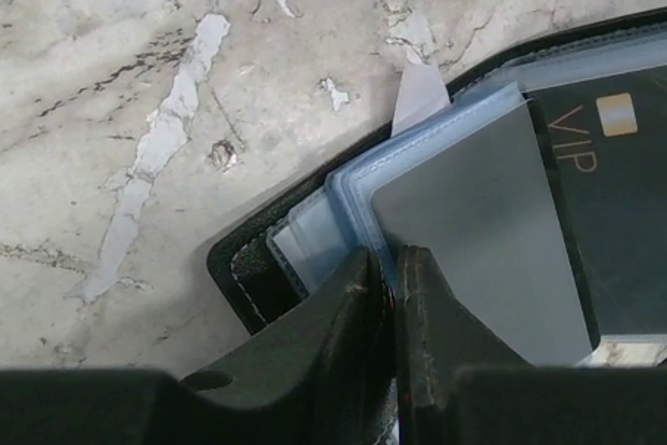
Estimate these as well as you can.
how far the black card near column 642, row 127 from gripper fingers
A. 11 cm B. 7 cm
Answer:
B. 7 cm
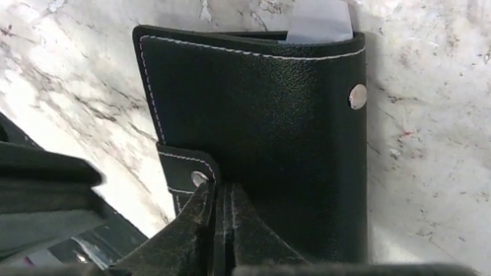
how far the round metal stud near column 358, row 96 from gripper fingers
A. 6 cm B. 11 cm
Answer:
A. 6 cm
